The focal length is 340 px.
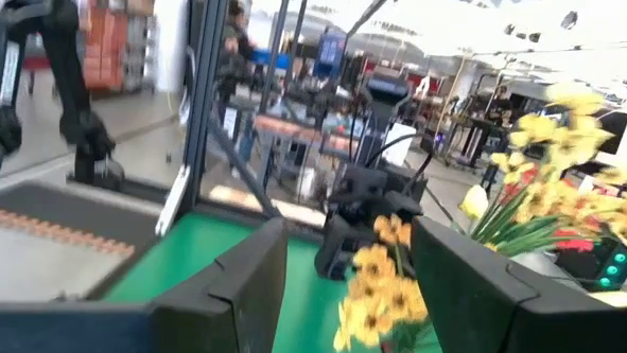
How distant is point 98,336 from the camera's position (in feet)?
0.112

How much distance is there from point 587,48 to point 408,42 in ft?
7.397

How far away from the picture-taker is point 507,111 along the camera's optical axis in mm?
5039

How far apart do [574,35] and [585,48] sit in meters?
0.214

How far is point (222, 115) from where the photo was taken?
2.245m

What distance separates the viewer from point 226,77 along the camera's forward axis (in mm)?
2239

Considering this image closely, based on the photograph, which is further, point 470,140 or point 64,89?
point 470,140

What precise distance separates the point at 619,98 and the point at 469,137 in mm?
1811

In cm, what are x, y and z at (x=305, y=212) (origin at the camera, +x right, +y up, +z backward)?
(-2.3, -9.6, -92.2)

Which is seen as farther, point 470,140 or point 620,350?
point 470,140

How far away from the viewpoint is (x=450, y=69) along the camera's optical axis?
4.904 meters

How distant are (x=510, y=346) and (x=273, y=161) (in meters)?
2.275

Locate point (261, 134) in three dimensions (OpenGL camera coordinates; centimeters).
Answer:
(-33.0, 26.8, -218.4)

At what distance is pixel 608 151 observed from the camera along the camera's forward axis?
11.711ft

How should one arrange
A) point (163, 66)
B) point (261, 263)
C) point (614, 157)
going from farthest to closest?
point (163, 66) → point (614, 157) → point (261, 263)

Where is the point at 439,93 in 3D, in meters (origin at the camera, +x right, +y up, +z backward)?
(1.837, 1.205, -5.024)

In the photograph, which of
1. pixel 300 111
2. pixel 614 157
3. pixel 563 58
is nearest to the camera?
pixel 300 111

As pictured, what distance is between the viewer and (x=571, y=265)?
10.472 feet

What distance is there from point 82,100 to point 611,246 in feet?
12.488

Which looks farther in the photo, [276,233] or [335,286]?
[335,286]

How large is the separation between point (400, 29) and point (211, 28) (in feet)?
15.272

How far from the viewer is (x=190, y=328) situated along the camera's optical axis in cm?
4.3

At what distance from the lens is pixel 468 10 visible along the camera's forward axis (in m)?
4.623
